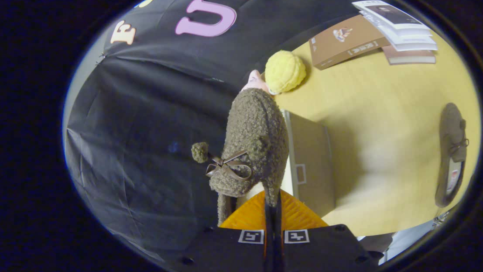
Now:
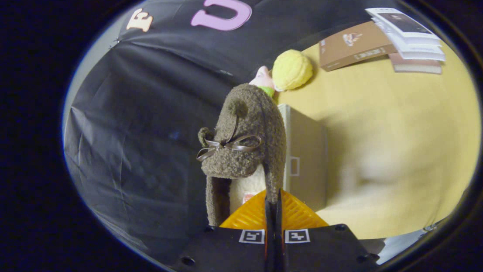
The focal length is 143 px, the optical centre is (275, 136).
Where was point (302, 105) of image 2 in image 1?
[298, 107]
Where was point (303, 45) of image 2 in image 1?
[293, 44]
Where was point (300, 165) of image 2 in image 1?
[306, 172]
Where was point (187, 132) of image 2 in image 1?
[184, 144]
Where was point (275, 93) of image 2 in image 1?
[271, 97]
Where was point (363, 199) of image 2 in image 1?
[374, 197]
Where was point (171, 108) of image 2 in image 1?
[166, 121]
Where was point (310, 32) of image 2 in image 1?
[298, 31]
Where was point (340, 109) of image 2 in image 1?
[340, 108]
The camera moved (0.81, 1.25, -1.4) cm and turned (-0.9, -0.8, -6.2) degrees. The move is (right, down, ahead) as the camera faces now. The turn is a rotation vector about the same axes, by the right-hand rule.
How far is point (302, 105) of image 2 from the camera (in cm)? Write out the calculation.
Match in image 1: (298, 107)
Lens distortion: too large to triangulate
Estimated depth ≈ 48.3 cm
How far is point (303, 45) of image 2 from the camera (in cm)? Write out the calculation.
Match in image 1: (293, 44)
Lens distortion: too large to triangulate
Estimated depth ≈ 70.4 cm
